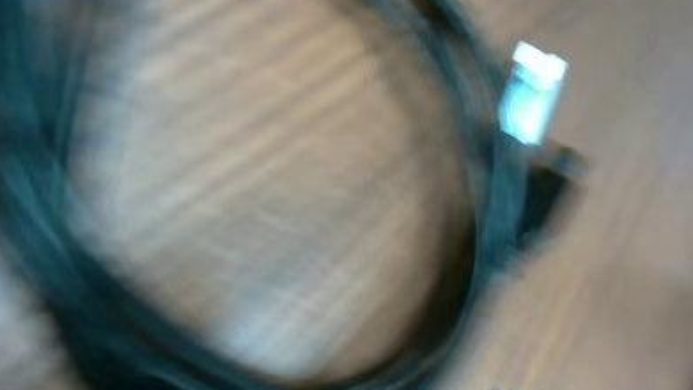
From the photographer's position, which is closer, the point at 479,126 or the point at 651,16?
the point at 479,126

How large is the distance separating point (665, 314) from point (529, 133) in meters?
0.17

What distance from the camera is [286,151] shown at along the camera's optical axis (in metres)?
0.11

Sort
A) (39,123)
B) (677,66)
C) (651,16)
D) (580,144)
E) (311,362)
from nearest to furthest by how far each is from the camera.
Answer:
(39,123) < (311,362) < (580,144) < (651,16) < (677,66)

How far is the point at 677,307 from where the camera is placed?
0.29 m

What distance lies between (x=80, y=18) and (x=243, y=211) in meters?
0.04

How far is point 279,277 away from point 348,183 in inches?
1.03

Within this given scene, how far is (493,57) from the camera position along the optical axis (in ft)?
0.53

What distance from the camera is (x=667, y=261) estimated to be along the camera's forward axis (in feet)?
0.91

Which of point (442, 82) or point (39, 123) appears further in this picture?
point (442, 82)

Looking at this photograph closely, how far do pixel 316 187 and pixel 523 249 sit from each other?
8.8cm

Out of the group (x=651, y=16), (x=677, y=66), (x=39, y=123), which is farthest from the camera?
(x=677, y=66)

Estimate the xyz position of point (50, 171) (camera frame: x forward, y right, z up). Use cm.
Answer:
(8.5, -4.3, 0.3)

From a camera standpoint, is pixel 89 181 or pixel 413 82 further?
pixel 413 82

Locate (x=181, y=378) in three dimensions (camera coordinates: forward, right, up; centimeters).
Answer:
(10.1, -2.9, -3.3)

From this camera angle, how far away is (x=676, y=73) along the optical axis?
0.27 m

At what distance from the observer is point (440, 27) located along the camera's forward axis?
14.4 centimetres

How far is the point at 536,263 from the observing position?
186 millimetres

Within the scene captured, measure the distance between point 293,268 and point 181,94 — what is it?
0.132ft

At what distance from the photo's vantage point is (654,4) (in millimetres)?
240

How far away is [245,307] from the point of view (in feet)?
0.36

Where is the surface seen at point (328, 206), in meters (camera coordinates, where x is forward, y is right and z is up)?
(0.123, -0.004, -0.003)

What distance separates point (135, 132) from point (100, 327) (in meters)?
0.03
